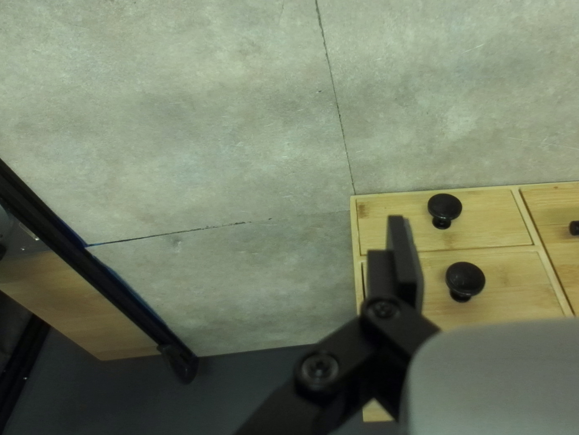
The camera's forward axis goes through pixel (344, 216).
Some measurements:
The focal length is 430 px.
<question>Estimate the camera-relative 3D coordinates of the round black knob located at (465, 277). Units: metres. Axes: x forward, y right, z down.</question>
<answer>(0.339, 0.094, 0.046)</answer>
